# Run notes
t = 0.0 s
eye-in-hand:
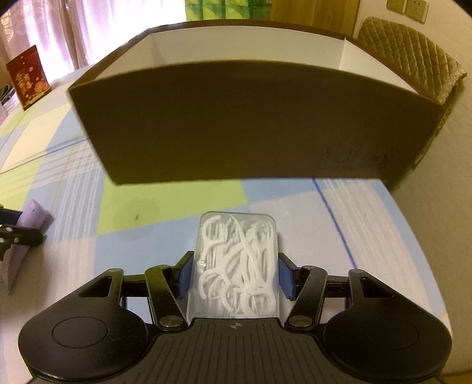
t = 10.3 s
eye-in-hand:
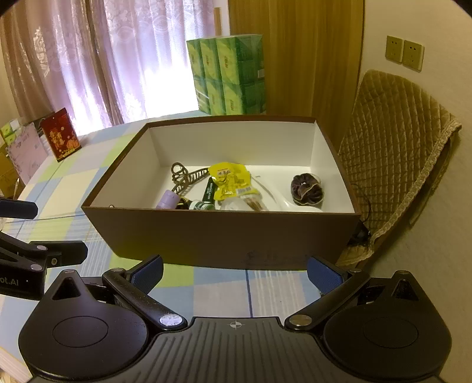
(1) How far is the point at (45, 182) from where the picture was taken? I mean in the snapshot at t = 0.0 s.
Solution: Approx. 221 millimeters
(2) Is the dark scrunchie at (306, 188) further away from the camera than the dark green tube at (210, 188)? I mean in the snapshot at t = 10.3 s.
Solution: No
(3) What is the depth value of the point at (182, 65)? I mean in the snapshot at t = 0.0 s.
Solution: Approx. 120 millimeters
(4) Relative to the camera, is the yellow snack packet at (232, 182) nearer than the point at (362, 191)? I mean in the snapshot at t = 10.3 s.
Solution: Yes
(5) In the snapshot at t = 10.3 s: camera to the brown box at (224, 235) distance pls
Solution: Approx. 248 millimeters
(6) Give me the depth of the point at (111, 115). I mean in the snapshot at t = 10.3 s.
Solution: Approx. 1396 millimeters
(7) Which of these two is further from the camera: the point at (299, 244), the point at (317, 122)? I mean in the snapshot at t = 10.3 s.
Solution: The point at (317, 122)
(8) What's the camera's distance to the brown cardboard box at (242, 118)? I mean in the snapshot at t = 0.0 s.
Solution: Approx. 159 millimeters
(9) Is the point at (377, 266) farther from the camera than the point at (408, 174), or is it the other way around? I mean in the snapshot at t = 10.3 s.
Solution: The point at (377, 266)
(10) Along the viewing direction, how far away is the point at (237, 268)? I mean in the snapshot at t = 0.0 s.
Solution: Approx. 121 millimeters
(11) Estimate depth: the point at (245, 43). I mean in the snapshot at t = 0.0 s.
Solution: Approx. 295 millimeters
